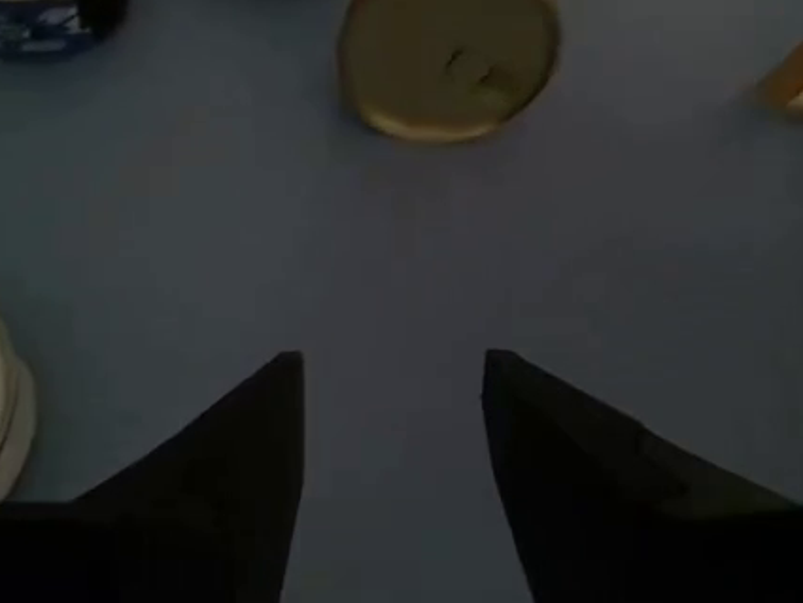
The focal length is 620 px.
To line the gripper up with the gold lid at [450, 36] in its own frame, it must move 0.056 m up.
With respect to the gripper tips, the lateral displacement of the gold lid at [450, 36] is 0.033 m to the right.
Depth-wise, along the approach, the gold lid at [450, 36] lies in front of the fingers by 0.155 m.
